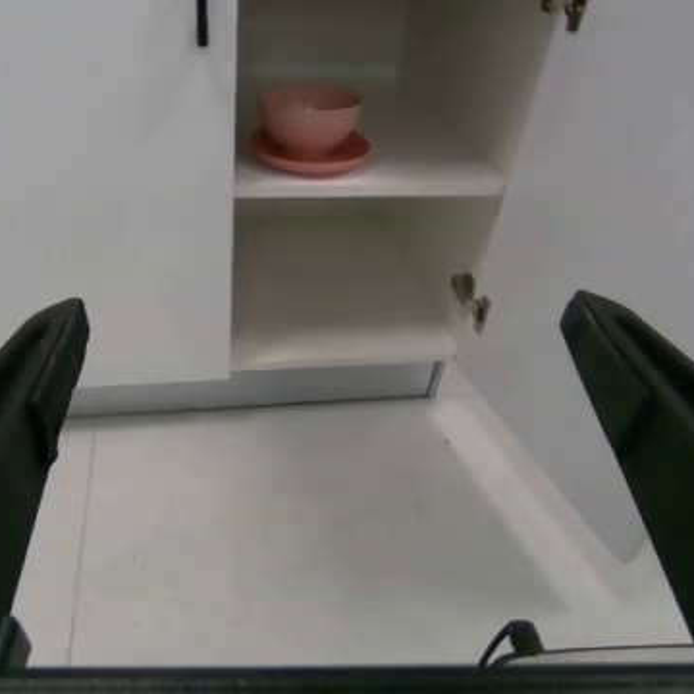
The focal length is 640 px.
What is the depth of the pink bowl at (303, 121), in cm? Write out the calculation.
Real size: about 12.8 cm
Edge pixels: (263, 121), (357, 121)
Size in the image = 357 - 263 = 94 px
Distance from the camera = focal length * real size / size in the image = 640 * 12.8 / 94 = 87.1 cm
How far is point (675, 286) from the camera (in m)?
0.644
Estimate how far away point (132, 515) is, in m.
0.896
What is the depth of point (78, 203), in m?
0.773
